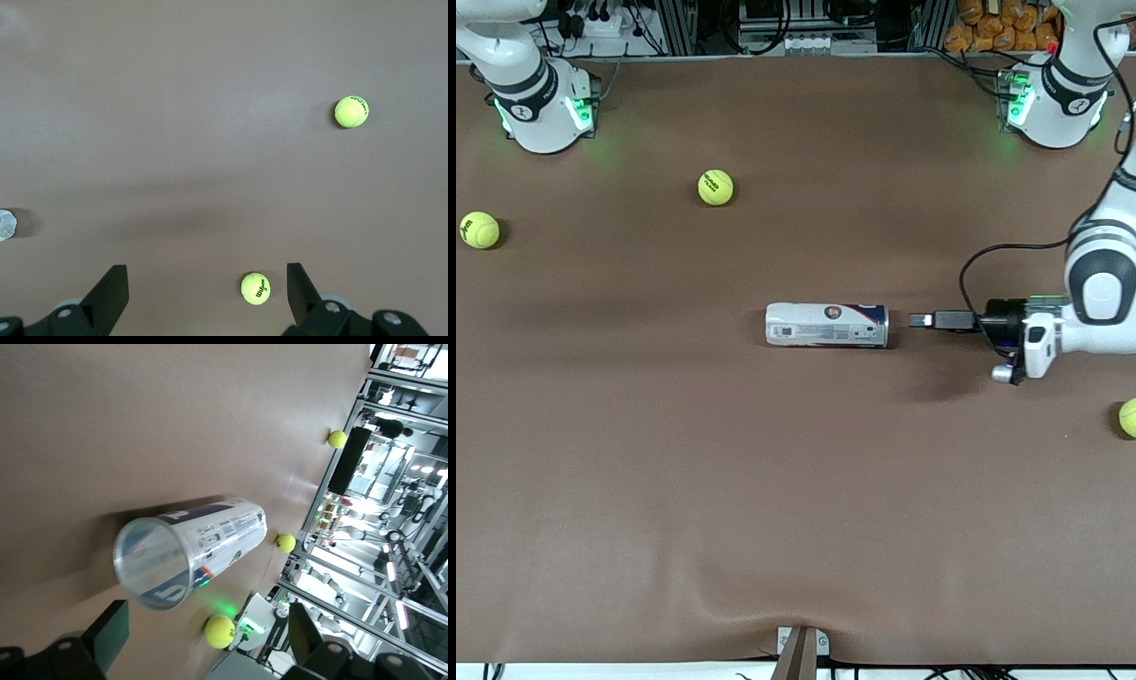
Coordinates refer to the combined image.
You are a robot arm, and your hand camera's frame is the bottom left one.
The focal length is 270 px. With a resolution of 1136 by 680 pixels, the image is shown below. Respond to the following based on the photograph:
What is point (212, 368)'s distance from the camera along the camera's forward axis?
9.58 inches

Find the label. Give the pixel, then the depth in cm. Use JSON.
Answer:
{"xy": [231, 530], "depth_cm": 26.6}

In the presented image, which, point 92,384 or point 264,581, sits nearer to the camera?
point 92,384

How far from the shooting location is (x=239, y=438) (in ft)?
1.159

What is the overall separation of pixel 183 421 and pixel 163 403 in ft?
0.106

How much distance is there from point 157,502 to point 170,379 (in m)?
0.105

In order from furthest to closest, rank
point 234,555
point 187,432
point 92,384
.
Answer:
point 234,555, point 187,432, point 92,384

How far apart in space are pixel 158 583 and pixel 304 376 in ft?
1.478

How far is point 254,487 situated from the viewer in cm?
49.3

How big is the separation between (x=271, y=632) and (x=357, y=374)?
3.444ft

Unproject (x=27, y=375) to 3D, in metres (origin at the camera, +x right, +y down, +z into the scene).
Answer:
(-0.092, -0.064, 0.124)

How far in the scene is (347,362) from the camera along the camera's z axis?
79.6cm

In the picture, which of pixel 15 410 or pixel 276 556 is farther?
pixel 276 556

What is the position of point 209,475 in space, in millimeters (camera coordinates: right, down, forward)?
(-20, -47, 321)

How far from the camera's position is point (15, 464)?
0.134 m

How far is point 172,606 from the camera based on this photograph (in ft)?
0.707

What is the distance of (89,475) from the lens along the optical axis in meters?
0.175

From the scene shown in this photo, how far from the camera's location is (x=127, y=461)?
0.199m
